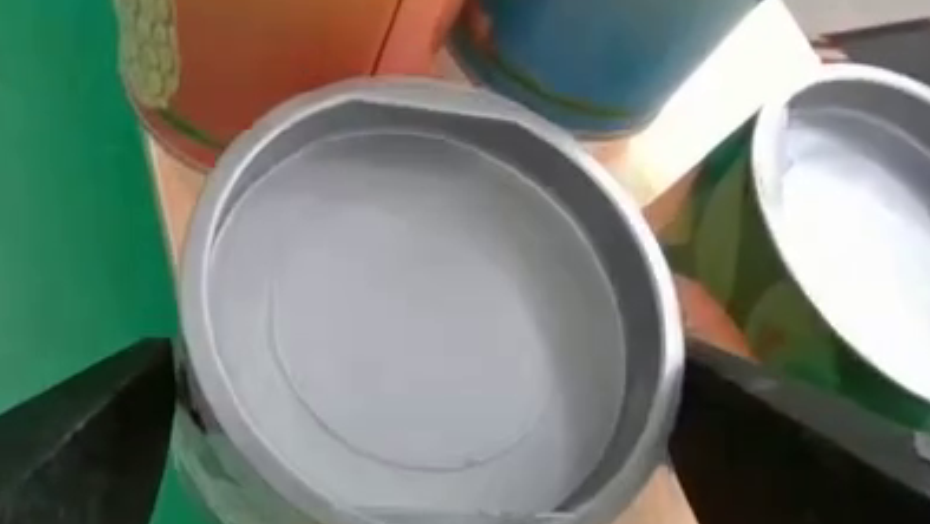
Question: What's the straight-line gap from fingertip to the eighth can at 426,333? Report lengths in cm.
Answer: Approximately 1.1 cm.

